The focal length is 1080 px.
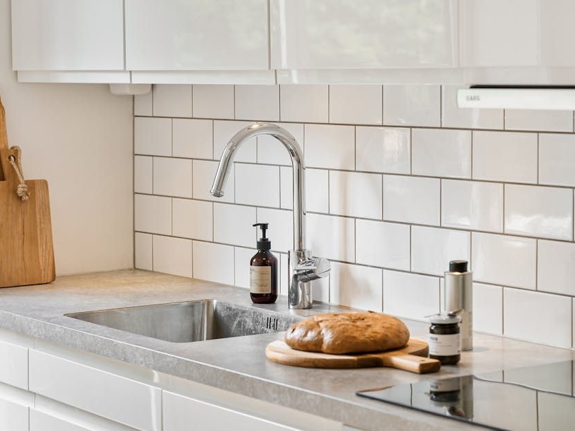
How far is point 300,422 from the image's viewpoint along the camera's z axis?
187cm

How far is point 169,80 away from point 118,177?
78cm

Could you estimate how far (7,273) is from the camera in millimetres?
2922

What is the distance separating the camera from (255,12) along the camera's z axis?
7.51 ft

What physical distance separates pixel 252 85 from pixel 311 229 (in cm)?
44

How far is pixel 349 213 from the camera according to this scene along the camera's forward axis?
8.54 feet

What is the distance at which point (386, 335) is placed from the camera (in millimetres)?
2006

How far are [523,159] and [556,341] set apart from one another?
37 centimetres

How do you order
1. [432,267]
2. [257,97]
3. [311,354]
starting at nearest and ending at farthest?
[311,354]
[432,267]
[257,97]

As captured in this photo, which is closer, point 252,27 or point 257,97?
point 252,27

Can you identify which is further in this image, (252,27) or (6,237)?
(6,237)

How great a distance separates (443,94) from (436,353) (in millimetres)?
630

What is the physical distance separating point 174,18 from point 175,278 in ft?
2.92

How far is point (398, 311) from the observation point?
248 cm

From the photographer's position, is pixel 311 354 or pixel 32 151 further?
pixel 32 151

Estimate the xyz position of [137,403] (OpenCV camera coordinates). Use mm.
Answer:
(-307, 386, 2226)

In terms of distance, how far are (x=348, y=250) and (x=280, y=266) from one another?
0.28 m

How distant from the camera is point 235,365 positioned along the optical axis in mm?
2019

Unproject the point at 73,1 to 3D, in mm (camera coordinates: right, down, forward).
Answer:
(-560, -561, 2835)

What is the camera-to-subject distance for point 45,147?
312 centimetres

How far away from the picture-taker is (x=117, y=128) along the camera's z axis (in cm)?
326

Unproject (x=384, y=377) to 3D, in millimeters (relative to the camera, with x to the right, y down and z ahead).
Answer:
(173, 287, 1907)

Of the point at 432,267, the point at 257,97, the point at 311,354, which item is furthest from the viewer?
the point at 257,97
